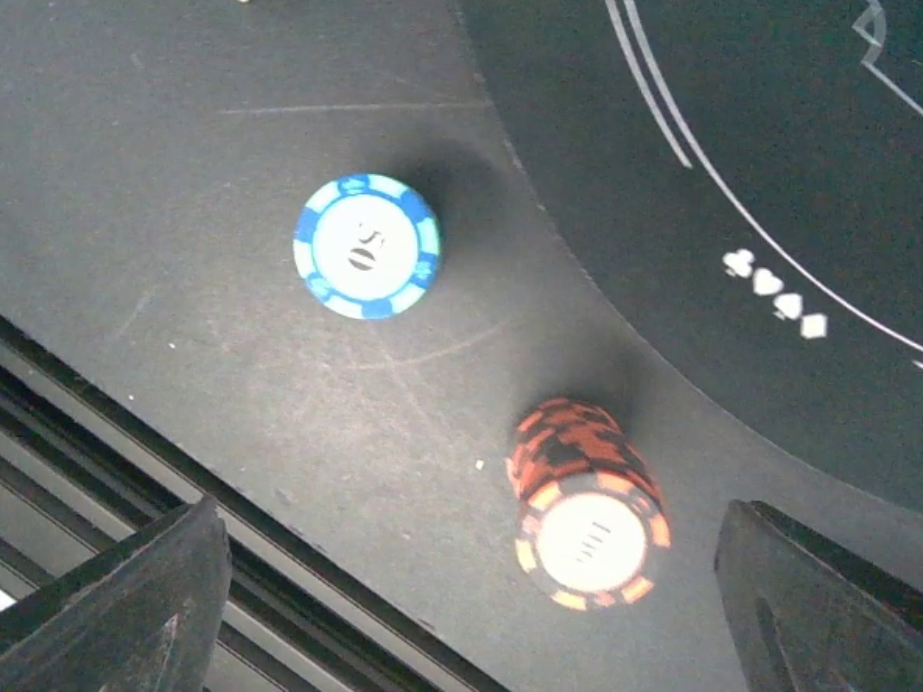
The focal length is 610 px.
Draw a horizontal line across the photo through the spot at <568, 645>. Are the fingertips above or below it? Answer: In the photo, the fingertips are above the spot at <568, 645>.
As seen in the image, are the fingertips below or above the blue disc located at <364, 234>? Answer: The fingertips appear below the blue disc located at <364, 234> in the image.
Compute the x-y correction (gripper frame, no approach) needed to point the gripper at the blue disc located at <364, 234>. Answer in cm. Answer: To center the blue disc located at <364, 234> on the tool axis, the gripper moves 2.9 cm left and 2.0 cm up.
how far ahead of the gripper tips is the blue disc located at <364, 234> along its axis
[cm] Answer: The forward offset of the blue disc located at <364, 234> from the gripper's fingertips along the tool axis is 8.8 cm.
